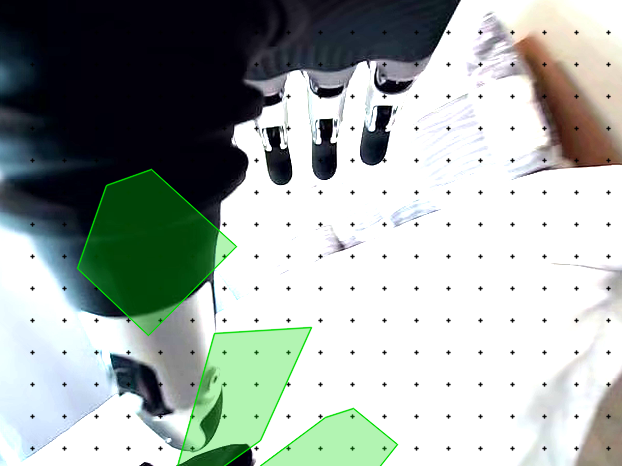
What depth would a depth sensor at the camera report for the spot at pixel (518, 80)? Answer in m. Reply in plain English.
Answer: The distance from the camera to the spot at pixel (518, 80) is 0.669 metres.
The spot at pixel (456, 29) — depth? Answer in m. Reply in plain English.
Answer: From where the picture was taken, the spot at pixel (456, 29) is about 0.823 metres away.
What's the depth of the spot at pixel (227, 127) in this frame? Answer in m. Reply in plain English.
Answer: The camera is separated from the spot at pixel (227, 127) by 0.064 metres.
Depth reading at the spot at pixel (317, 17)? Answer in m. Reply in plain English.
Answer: The range from the camera to the spot at pixel (317, 17) is 0.076 metres.
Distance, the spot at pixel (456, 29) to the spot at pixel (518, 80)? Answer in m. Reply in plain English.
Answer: From the spot at pixel (456, 29) to the spot at pixel (518, 80) it is 0.252 metres.
